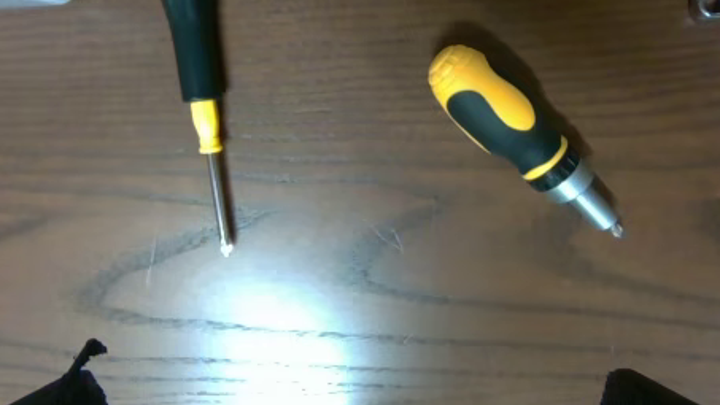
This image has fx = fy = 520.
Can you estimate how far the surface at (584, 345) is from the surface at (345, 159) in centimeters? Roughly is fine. Approx. 15 cm.
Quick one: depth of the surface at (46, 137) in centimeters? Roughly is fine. Approx. 25 cm.
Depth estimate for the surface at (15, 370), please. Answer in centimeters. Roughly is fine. Approx. 27 cm.
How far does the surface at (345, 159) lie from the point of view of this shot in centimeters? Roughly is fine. Approx. 25 cm.
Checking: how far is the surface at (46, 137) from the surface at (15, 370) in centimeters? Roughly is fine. Approx. 13 cm.
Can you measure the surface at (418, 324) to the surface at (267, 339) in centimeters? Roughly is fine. Approx. 8 cm.
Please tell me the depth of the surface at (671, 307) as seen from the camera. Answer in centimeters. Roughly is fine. Approx. 26 cm.
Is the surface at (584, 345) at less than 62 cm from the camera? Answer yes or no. Yes.
